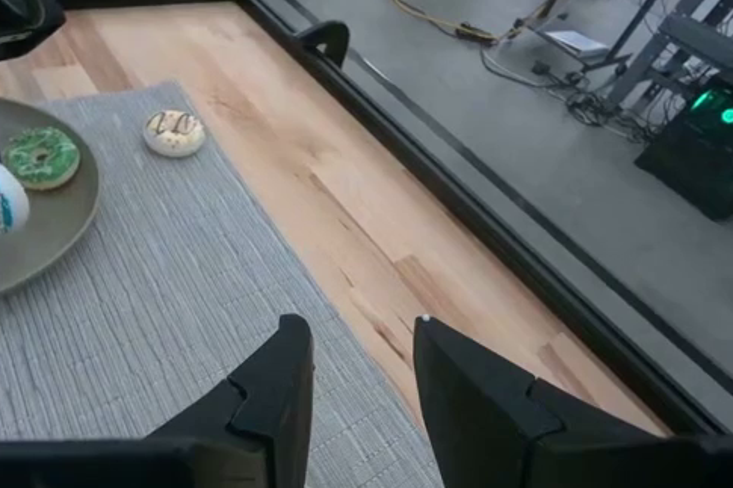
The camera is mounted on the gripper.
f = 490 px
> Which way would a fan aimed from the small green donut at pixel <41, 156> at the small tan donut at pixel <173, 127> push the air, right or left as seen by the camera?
right
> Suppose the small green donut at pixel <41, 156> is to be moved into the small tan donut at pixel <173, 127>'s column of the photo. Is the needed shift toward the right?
yes
